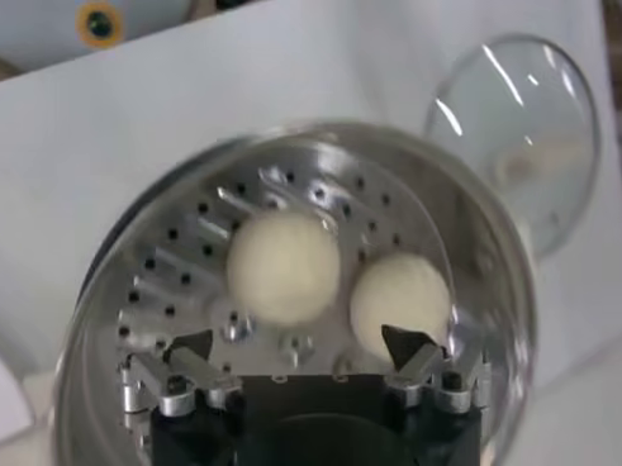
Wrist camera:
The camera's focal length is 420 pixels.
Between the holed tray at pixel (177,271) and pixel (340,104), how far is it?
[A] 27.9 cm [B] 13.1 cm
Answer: [A] 27.9 cm
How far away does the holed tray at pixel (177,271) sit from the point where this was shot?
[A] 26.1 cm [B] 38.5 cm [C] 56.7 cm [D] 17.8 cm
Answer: [A] 26.1 cm
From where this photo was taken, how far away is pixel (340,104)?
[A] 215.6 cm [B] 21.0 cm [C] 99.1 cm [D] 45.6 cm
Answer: [D] 45.6 cm
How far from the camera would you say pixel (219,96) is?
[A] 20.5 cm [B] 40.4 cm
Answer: [B] 40.4 cm
